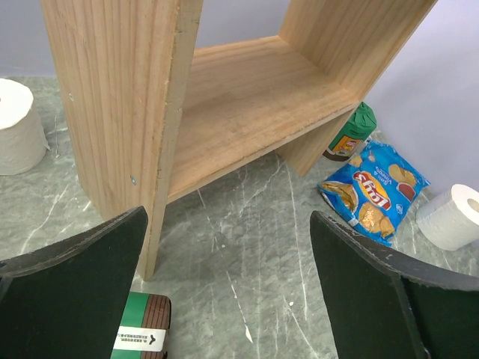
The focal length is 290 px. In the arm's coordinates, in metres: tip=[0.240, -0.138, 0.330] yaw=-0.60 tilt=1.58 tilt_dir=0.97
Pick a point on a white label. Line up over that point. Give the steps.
White label: pixel (142, 339)
Spot straight below the gripper: (172, 322)
Gap right in the image: about -0.027 m
Gap up in the image: about -0.019 m
Image right, in the arm's axes = (cos(yaw), sin(yaw)) = (cos(-0.60), sin(-0.60)) = (0.825, -0.565)
Image up, in the arm's axes = (-sin(yaw), cos(yaw)) = (0.565, 0.825)
Move = gap right * image right + gap up * image up = -0.027 * (0.825, -0.565) + (-0.019) * (0.565, 0.825) = (-0.033, 0.000) m
Goal = tip + move = (0.240, -0.138) + (-0.033, 0.000) = (0.207, -0.138) m
Length of the move = sqrt((-0.033)^2 + 0.000^2) = 0.033 m
Lined up before the move (within 0.02 m)? 0.033 >= 0.02, so no
